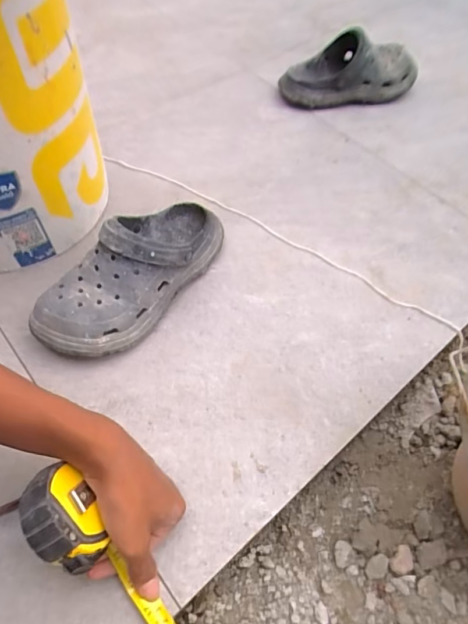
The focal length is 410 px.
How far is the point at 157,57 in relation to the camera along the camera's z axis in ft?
2.400

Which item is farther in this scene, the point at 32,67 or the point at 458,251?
the point at 458,251

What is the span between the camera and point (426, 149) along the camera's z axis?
67.2 cm

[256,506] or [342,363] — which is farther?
[342,363]

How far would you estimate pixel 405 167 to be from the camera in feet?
2.130

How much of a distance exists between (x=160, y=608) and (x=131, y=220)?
38.5cm

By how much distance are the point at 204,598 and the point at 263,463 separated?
0.129 meters

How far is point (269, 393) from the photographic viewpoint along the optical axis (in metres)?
0.439

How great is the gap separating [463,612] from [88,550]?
35.3cm

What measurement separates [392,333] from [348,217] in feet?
0.607

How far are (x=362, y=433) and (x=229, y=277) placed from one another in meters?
0.240

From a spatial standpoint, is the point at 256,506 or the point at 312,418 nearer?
the point at 256,506

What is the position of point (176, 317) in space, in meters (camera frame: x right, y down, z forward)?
(-0.068, 0.006, 0.481)

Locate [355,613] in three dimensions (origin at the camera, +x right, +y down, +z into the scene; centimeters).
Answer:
(11.5, 28.5, 38.7)

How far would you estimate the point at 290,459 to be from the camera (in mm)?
406

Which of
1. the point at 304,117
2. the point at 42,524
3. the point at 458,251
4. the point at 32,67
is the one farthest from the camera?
the point at 304,117

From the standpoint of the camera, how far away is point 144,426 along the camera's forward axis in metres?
0.416

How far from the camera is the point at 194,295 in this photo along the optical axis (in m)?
0.497

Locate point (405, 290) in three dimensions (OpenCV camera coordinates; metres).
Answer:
(0.218, -0.027, 0.521)

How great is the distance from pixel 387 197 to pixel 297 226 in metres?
0.154

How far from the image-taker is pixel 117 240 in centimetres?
42.7

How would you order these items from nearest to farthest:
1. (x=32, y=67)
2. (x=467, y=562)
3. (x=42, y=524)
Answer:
(x=42, y=524), (x=32, y=67), (x=467, y=562)

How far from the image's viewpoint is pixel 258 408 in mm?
429
